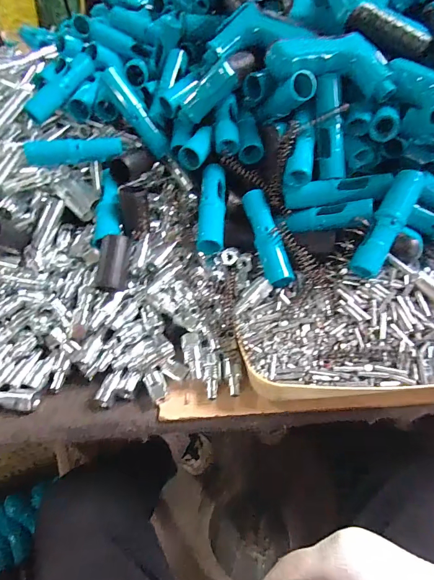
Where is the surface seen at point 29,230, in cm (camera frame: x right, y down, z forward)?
(-26.9, -8.6, 49.6)

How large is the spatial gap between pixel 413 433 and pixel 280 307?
0.314 metres

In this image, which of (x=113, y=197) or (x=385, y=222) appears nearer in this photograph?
(x=385, y=222)

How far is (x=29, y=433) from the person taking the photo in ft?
1.273

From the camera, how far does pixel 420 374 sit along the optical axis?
331mm

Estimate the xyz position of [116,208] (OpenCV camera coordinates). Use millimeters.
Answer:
(-131, -106, 451)

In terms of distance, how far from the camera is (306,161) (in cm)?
40.9

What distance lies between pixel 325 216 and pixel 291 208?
0.134ft

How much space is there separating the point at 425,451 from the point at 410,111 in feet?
1.492

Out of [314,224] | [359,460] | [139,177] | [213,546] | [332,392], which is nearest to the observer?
[332,392]

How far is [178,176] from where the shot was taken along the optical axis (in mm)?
495

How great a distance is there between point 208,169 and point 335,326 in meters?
0.254

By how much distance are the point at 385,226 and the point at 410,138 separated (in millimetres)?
135

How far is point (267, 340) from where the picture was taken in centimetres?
36.6

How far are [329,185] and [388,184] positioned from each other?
2.51 inches

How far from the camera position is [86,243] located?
475 millimetres

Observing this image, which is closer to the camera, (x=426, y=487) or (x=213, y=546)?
(x=426, y=487)

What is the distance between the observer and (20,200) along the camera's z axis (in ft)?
1.660

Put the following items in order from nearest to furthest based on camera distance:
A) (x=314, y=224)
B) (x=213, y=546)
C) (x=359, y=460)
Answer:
(x=314, y=224)
(x=359, y=460)
(x=213, y=546)

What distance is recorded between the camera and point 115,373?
399 mm

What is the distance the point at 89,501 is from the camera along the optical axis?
44.7 cm

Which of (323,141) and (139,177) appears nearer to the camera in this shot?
(323,141)

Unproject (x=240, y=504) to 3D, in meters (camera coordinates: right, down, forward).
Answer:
(0.058, 0.531, 0.857)
